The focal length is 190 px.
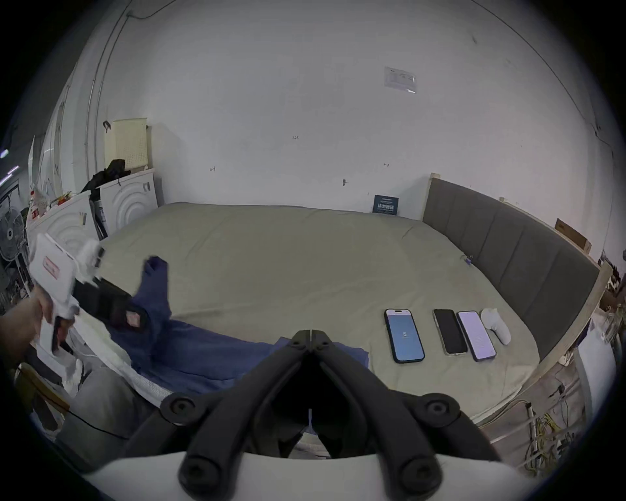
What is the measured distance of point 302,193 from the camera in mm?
1224

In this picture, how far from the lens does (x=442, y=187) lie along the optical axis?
2.885ft

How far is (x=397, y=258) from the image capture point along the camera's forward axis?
64.4 cm

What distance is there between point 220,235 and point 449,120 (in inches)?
63.32

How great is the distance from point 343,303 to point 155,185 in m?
1.91

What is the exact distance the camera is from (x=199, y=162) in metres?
1.16

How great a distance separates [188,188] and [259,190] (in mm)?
666

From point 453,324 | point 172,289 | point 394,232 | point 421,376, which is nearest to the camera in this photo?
point 421,376

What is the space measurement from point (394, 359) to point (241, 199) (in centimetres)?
133.4

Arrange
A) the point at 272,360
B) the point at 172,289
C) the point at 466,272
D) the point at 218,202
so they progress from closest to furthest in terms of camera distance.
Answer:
1. the point at 272,360
2. the point at 172,289
3. the point at 466,272
4. the point at 218,202

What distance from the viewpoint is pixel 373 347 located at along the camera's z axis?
0.34 metres

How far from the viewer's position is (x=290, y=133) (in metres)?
1.04

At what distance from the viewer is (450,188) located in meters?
0.80

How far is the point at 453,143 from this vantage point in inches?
36.35

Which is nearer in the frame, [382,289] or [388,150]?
[382,289]

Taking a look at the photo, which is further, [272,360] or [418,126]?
[418,126]

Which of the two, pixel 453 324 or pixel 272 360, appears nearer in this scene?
pixel 272 360

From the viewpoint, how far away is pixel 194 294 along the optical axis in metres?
0.42

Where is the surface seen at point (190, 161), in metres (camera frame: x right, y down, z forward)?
(-0.969, -0.711, 1.151)

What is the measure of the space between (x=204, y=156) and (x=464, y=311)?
1703 mm

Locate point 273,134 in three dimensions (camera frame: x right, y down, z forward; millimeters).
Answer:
(-264, -767, 1047)

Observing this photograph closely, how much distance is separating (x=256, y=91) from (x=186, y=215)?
0.94 meters

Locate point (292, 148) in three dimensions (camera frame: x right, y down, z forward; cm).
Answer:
(-13.6, -66.6, 109.0)
